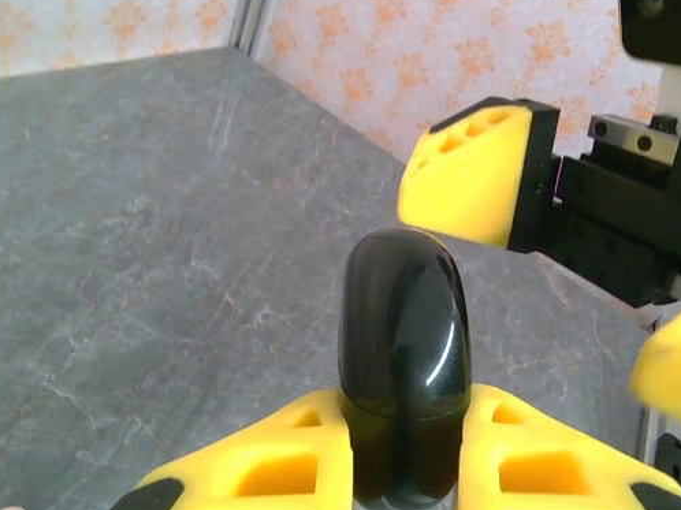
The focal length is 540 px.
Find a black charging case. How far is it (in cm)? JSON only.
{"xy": [404, 346], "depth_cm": 7.6}
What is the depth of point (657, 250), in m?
0.19
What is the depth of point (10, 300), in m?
0.36
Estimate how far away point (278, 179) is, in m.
0.59
